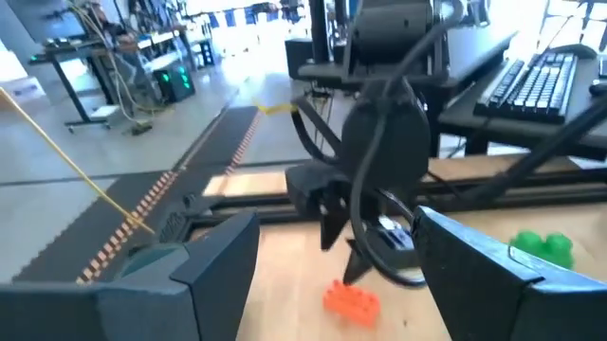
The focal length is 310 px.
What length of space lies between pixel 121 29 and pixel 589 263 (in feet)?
15.18

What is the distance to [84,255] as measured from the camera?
177.3 centimetres

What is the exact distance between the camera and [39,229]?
2051 mm

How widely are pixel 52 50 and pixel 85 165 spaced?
1370 mm

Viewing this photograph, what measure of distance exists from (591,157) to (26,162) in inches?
165.12

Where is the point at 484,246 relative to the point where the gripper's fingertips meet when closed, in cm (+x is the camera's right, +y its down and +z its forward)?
(3.3, -0.1, -3.5)

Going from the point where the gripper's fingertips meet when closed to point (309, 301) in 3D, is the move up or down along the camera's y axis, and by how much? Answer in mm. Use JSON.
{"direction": "down", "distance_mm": 148}

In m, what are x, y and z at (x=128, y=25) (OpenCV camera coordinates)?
(-2.291, -1.919, 3.928)

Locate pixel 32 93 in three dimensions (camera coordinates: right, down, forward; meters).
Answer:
(-4.274, -1.257, 4.756)

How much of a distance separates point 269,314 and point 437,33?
1.176 ft

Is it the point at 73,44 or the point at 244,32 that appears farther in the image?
the point at 244,32

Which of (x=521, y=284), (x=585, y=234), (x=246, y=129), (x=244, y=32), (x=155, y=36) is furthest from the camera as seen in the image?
(x=244, y=32)

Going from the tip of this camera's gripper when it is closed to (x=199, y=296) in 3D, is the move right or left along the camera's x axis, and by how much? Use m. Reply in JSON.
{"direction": "left", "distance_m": 0.033}

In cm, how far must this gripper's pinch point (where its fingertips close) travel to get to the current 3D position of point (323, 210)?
16.1

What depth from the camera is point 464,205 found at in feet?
1.65

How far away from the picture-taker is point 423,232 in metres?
0.10

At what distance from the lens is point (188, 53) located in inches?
190.73

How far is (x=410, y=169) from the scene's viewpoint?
199 mm

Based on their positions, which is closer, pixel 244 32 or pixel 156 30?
pixel 156 30

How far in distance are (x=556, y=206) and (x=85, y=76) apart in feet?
17.20

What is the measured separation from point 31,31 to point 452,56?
4.05 meters

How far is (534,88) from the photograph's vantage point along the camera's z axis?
2.154 ft

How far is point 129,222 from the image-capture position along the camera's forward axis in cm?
199.6

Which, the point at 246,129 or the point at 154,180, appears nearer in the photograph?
the point at 154,180

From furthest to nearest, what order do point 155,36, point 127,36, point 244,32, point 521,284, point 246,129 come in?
point 244,32
point 155,36
point 127,36
point 246,129
point 521,284

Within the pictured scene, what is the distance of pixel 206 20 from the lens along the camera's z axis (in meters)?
4.78

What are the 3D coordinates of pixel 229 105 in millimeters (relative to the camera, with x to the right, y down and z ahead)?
(-955, -845, 3815)
